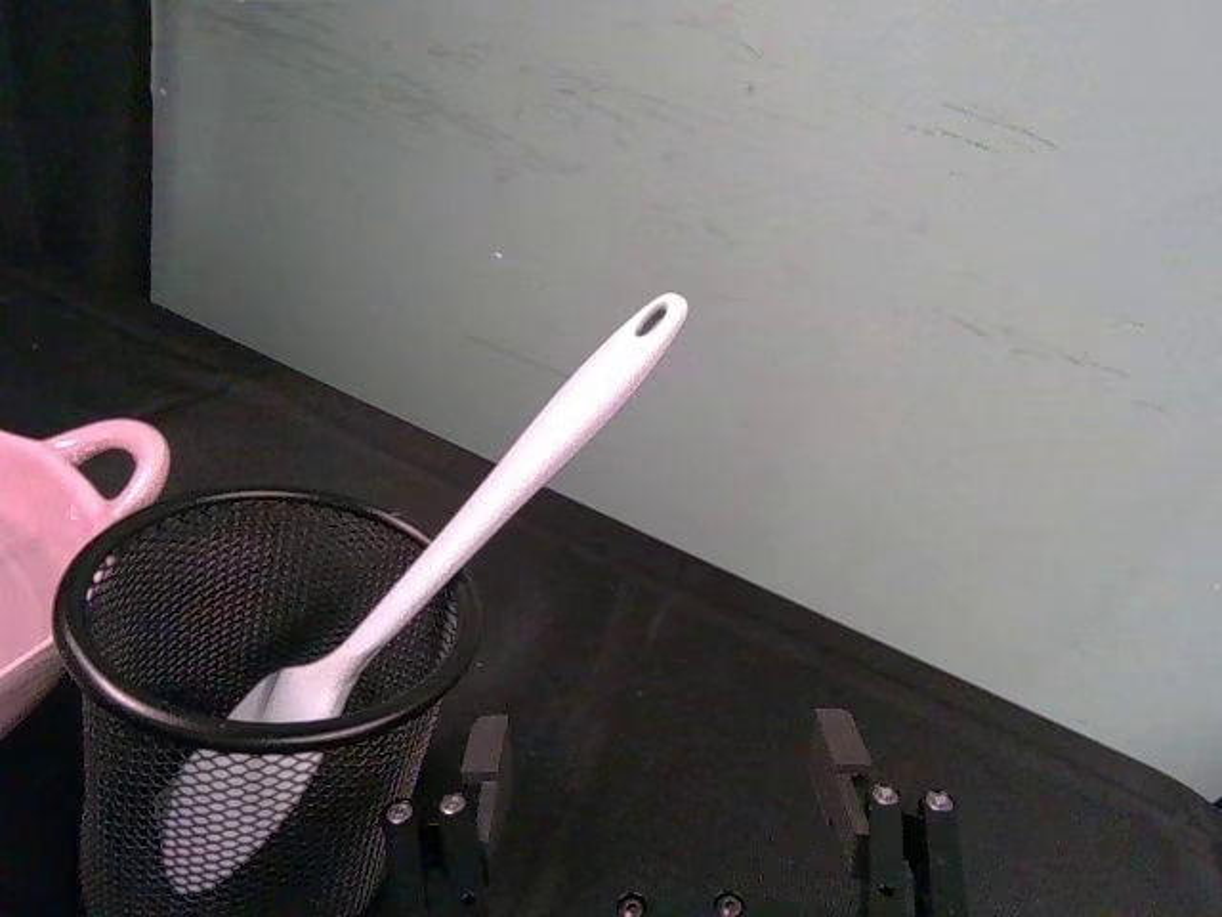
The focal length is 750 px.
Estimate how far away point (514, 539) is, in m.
0.40
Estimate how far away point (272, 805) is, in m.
0.16
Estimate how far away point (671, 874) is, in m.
0.27
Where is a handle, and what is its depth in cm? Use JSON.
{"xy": [617, 367], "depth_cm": 19.2}
